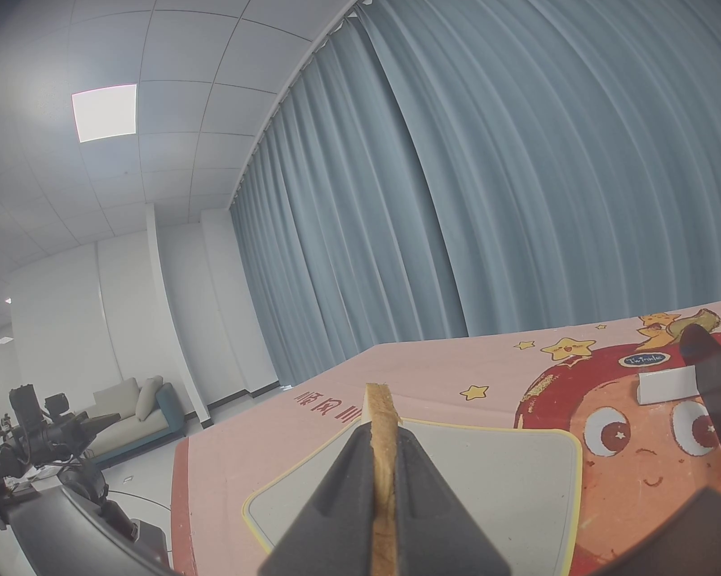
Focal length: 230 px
Input: Can you tell how far the point at (x=258, y=345) is from the camera? A rough figure will do.
Output: About 10 feet.
Input: For my depth test, please say which of the point at (x=205, y=391) and the point at (x=489, y=511) is the farther object.
Output: The point at (x=205, y=391) is deeper.
Input: How far is the point at (x=336, y=156) from where the picture was taken? A rough figure will do.
Output: About 5 feet.
Input: Estimate the camera's range to the point at (x=339, y=323). A rough figure will do.
Output: Looks like 6 feet.
Input: Which one is more in the foreground, the point at (x=363, y=178) or the point at (x=263, y=123)?
Output: It's the point at (x=363, y=178).
Input: Judging from the image, how far is the point at (x=263, y=123) from the point at (x=339, y=323)? A rough figure will do.
Output: Around 7 feet, point to point.
